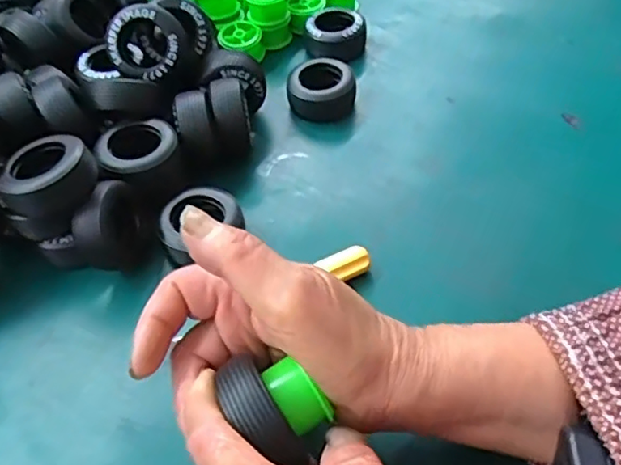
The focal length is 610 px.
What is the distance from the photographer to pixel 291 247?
36.9cm

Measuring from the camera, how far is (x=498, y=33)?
49.4 centimetres

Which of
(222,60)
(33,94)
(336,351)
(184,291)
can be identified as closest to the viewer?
(336,351)

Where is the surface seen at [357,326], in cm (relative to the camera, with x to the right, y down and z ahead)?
(1.8, 3.6, 23.3)

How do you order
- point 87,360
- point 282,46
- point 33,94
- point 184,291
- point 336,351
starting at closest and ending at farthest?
1. point 336,351
2. point 184,291
3. point 87,360
4. point 33,94
5. point 282,46

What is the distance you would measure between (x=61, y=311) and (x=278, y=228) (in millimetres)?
132

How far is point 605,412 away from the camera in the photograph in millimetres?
220

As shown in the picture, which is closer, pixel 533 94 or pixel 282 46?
pixel 533 94

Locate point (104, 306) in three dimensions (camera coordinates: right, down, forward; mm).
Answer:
(-115, 41, 348)

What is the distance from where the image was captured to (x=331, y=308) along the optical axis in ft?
0.745

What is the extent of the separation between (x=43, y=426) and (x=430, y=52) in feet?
1.213

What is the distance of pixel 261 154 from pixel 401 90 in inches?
4.66

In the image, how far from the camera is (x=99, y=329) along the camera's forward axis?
0.338 m

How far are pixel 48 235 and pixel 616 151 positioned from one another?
0.361m

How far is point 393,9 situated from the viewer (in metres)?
0.520

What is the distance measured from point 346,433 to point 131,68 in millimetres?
278

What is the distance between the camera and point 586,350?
23.6 centimetres

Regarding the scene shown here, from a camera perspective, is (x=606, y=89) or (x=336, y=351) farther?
(x=606, y=89)

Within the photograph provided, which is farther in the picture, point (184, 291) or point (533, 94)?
point (533, 94)

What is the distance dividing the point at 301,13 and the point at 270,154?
14.6 centimetres

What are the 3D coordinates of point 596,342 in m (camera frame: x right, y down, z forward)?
(0.111, 0.043, 0.237)

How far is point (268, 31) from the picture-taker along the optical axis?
1.591ft

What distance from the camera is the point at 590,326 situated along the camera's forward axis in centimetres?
24.3
